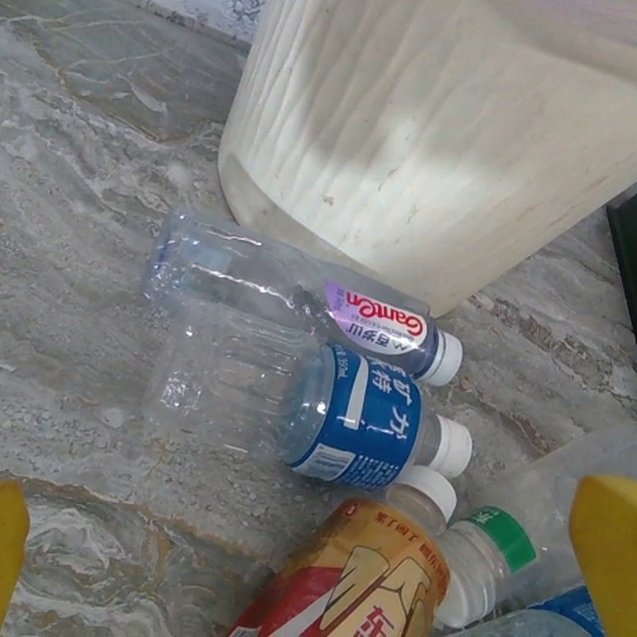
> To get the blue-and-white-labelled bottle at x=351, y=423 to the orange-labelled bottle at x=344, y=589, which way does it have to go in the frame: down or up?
down
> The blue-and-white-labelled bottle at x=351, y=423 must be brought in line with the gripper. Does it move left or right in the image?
left
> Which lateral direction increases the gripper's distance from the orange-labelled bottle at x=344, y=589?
left
